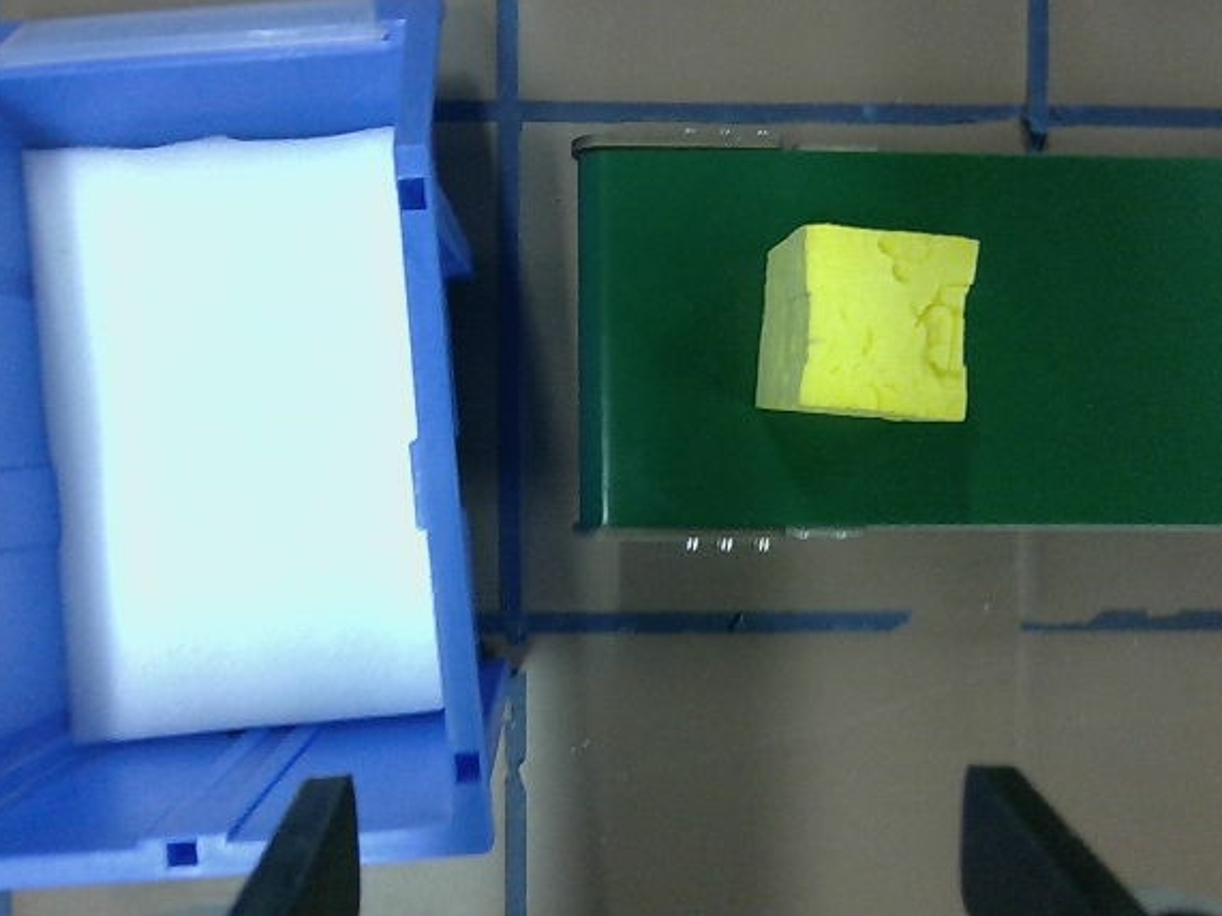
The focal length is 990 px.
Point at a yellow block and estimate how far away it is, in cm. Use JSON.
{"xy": [861, 337], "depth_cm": 34.0}
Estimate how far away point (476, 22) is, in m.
0.453
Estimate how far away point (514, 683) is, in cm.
45.9
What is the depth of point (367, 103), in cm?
41.2
